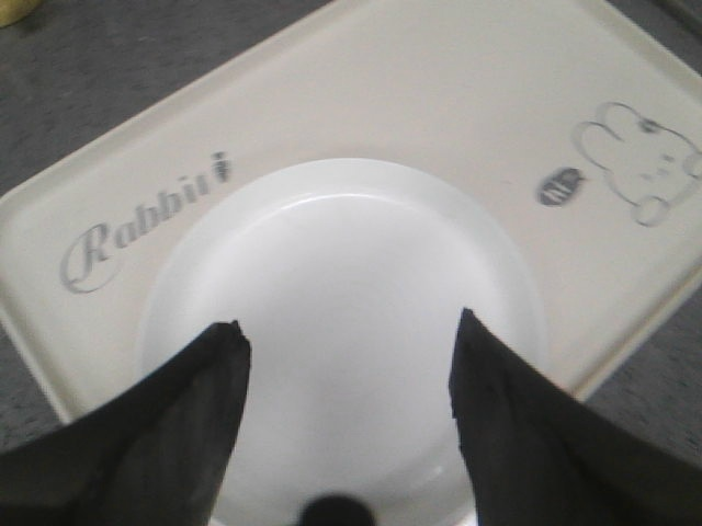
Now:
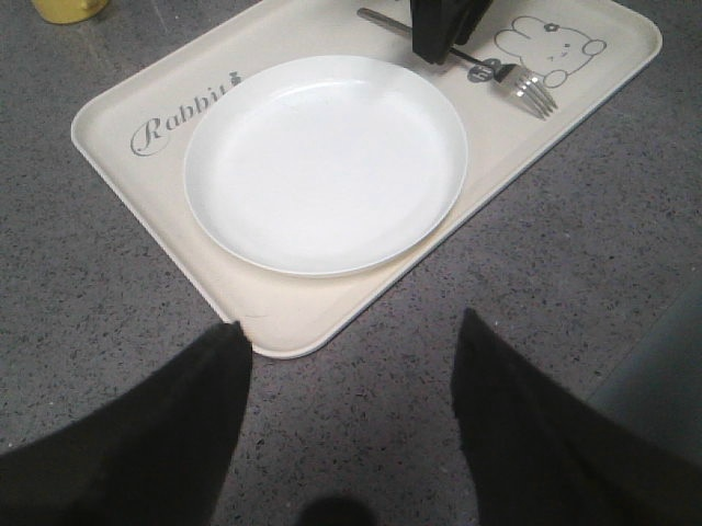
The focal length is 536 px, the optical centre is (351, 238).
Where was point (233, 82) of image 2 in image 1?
[218, 172]
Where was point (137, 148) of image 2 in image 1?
[72, 278]
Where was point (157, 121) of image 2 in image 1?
[103, 230]
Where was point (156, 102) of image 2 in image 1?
[103, 196]
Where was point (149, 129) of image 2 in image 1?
[91, 245]
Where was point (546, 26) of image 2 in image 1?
[643, 124]
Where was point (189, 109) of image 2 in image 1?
[151, 211]
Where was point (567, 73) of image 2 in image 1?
[665, 205]
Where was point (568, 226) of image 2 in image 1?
hidden
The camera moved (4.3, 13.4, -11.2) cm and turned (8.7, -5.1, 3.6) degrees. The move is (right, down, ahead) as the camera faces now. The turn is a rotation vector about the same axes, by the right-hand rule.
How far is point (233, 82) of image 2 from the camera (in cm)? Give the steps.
Same point in image 1: (218, 172)
Lens distortion: small
Corrected for the turn = (218, 172) rotated by (-8.7, 5.1, -3.6) degrees = (267, 261)
Disparity in y = 261 - 82 = 179 px
Pixels from centre = 261 - 238 = 23 px
Depth = (focal length × move down - pixels from centre × move ahead) / disparity = (536 × 13.4 - 23 × (-11.2)) / 179 = (7182.4 - (-257.6)) / 179 = 7440 / 179 = 41.6 cm
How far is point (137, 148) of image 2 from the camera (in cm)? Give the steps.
Same point in image 1: (72, 278)
Lens distortion: small
Corrected for the turn = (72, 278) rotated by (-8.7, 5.1, -3.6) degrees = (130, 374)
Disparity in y = 374 - 148 = 226 px
Pixels from centre = 374 - 238 = 136 px
Depth = (focal length × move down - pixels from centre × move ahead) / disparity = (536 × 13.4 - 136 × (-11.2)) / 226 = (7182.4 - (-1523.2)) / 226 = 8705.6 / 226 = 38.5 cm
